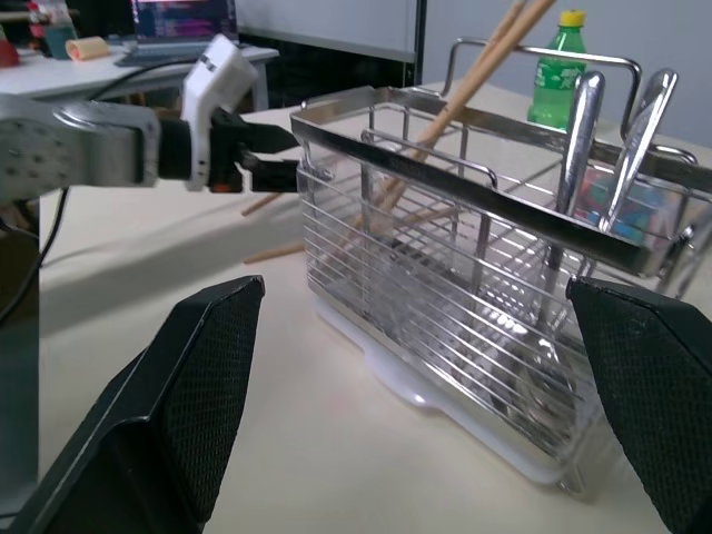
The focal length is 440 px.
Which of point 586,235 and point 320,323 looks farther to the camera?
point 320,323

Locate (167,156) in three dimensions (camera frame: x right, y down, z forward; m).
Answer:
(-0.144, -0.087, 0.342)

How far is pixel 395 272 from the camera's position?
234 mm

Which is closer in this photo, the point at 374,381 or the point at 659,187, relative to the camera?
the point at 659,187

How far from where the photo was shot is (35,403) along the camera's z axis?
263mm

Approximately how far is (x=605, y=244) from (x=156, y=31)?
1466 mm

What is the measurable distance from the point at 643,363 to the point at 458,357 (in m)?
0.155

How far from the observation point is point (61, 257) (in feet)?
1.275

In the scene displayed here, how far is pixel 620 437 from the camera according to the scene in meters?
0.080

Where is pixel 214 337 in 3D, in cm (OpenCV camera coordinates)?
(-2.3, 1.2, 7.3)

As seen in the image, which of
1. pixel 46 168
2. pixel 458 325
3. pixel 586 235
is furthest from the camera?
pixel 46 168

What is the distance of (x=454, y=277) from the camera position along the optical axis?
20.4cm

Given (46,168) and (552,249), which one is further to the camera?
(46,168)

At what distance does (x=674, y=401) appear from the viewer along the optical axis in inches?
2.62

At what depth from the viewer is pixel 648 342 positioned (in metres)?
0.072

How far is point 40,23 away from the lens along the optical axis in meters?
1.295

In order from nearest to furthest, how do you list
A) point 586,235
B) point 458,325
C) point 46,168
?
point 586,235 < point 458,325 < point 46,168

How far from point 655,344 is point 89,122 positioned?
348 mm

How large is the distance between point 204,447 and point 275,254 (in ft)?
1.058

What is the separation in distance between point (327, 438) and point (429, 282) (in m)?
0.105

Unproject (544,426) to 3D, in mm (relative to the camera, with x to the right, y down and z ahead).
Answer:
(90, 75, 204)

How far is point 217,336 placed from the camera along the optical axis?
0.074m

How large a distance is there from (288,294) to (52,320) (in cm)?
17.4
